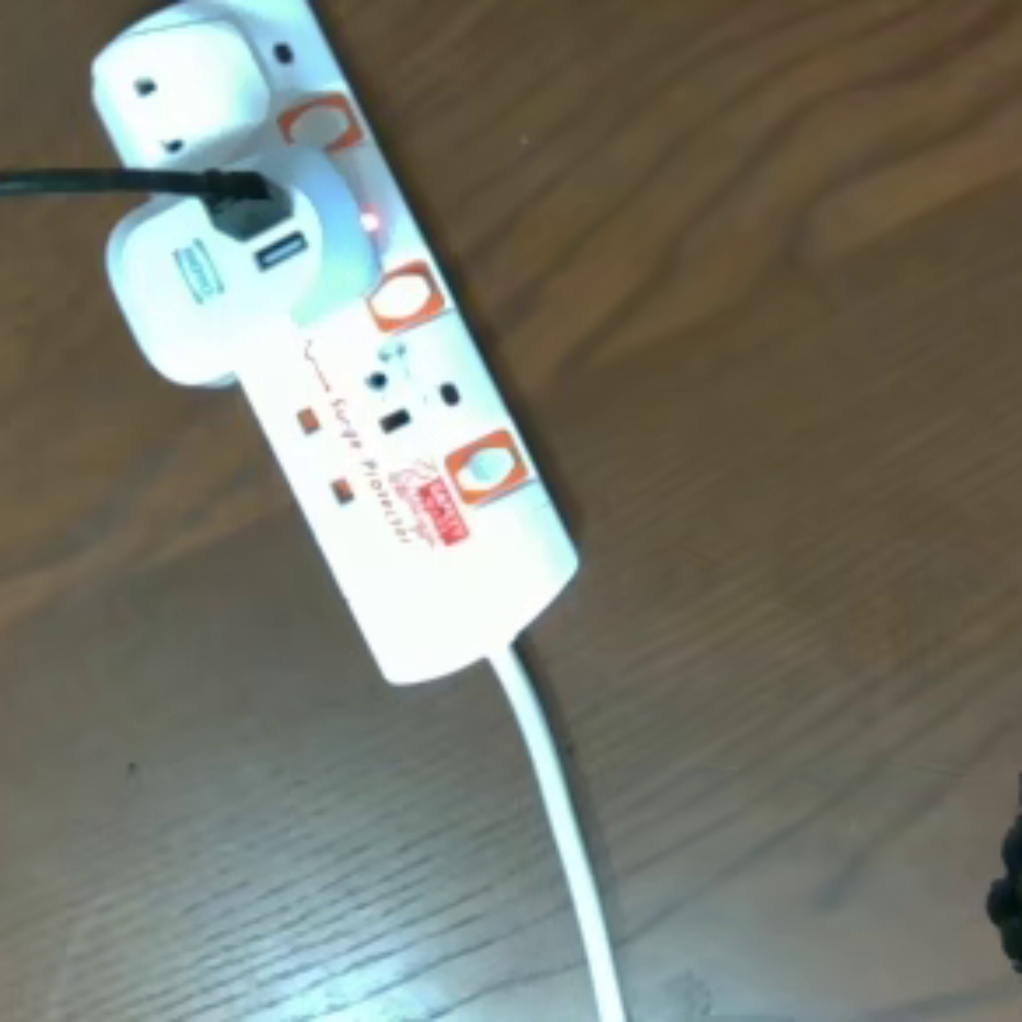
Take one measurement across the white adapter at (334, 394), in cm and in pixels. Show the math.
Physical span ~ 20.3 cm
Endpoints: (146, 18), (469, 663)
Span in the image = sqrt((469 - 146)**2 + (663 - 18)**2) = 721 px
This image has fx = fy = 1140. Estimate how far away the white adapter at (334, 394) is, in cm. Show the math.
Distance from the camera = focal length * physical span / span in the image = 1140 * 20.3 / 721 = 32.1 cm
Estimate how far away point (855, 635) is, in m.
0.338
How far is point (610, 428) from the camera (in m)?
0.342
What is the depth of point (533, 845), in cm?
34.7
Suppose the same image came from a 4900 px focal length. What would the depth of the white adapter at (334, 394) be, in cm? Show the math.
Distance from the camera = focal length * physical span / span in the image = 4900 * 20.3 / 721 = 138.0 cm
